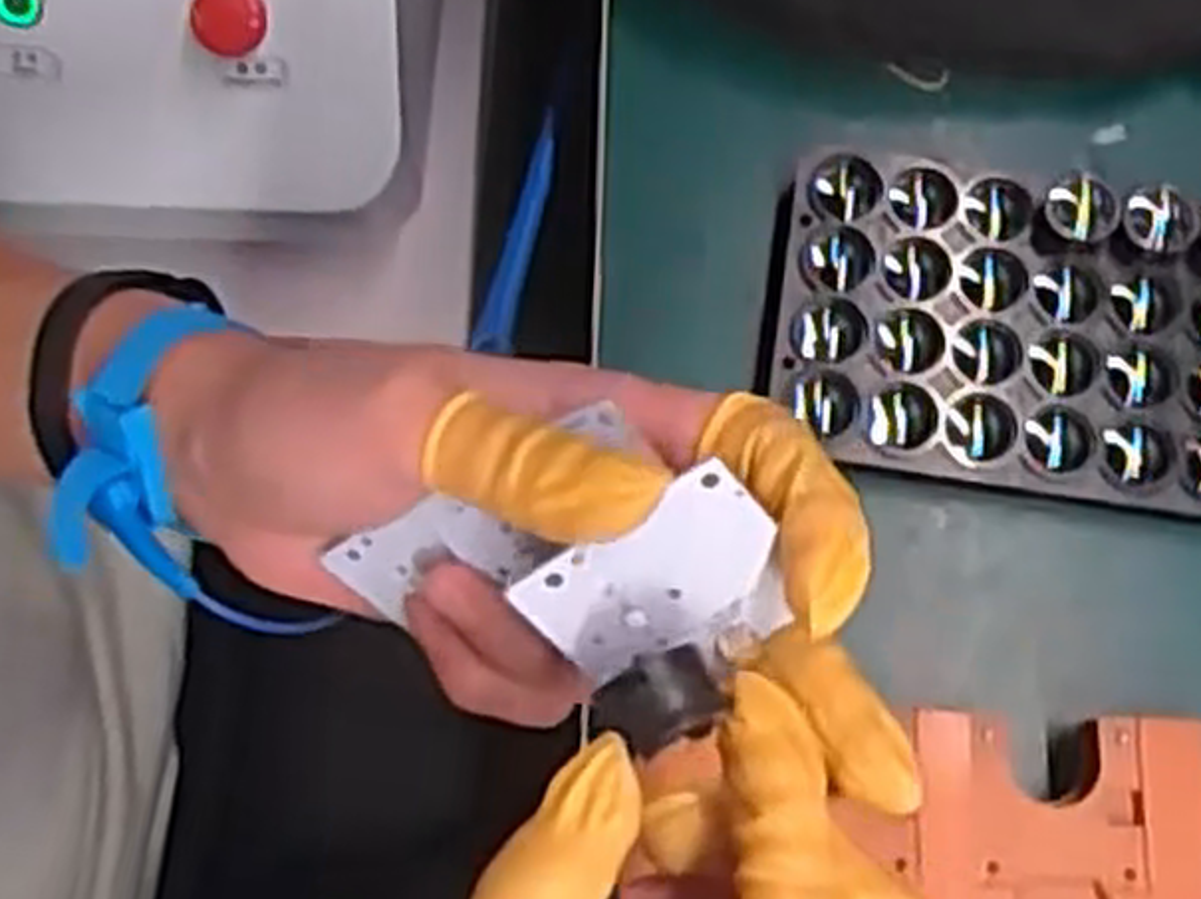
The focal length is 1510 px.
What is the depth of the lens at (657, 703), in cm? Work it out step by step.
Opposite edges: (590, 734), (723, 676)
Physical size ≈ 2.5 cm
Size in pixels = √((723 − 590)² + (734 − 676)²) = 145 px
Distance = focal length × physical size / size in pixels = 1510 × 2.5 / 145 = 26.0 cm
